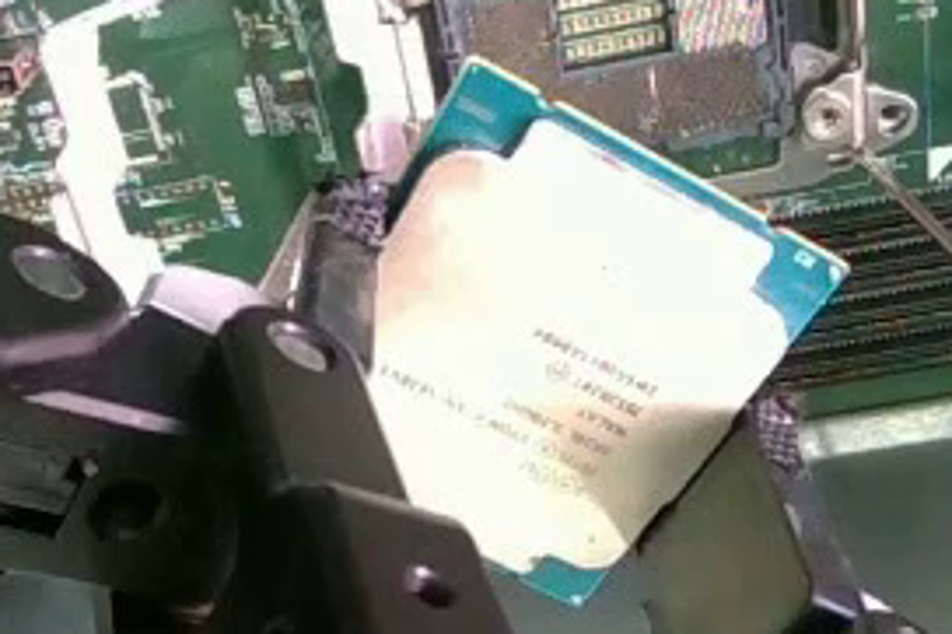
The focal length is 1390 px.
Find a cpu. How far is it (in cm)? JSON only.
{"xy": [582, 348], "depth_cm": 14.6}
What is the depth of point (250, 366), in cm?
10.6
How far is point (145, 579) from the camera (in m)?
0.110
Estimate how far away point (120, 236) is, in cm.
21.2
